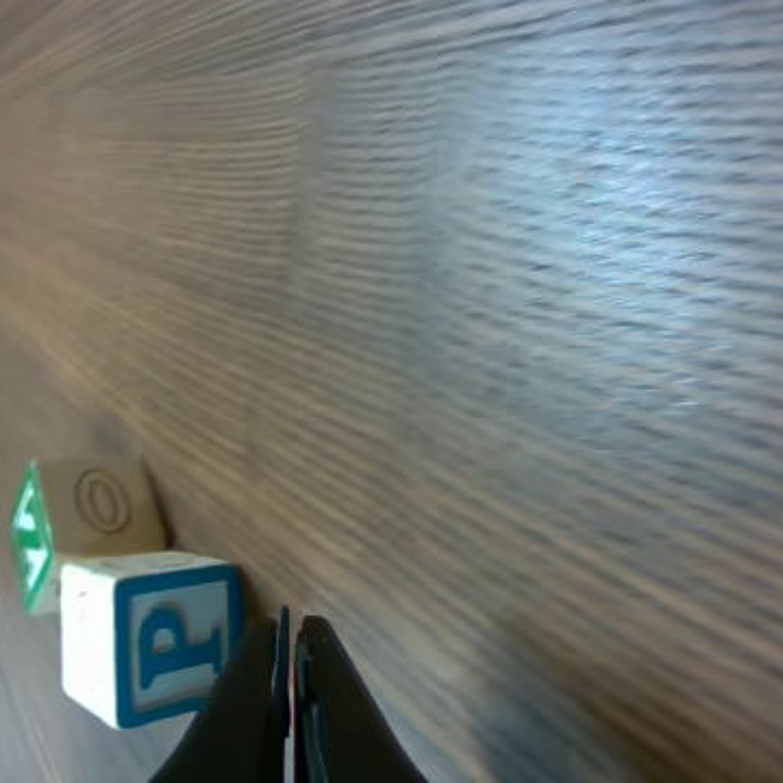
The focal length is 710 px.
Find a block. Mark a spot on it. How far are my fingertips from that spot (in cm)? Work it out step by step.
Where the fingertips would meet: at (289, 649), depth: about 9.5 cm
Block: at (83, 510), depth: about 17.3 cm
Forward = object depth - fingertip depth = 17.3 - 9.5 = 7.8 cm
Right of the fingertips: about -5.1 cm
Down from the fingertips: about -0.5 cm
Straight-line distance = sqrt(forward^2 + right^2 + down^2) = sqrt(7.8^2 + (-5.1)^2 + (-0.5)^2) = 9.3 cm
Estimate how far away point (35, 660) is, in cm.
27.1
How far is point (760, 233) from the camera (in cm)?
7.3
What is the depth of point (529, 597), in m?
0.09
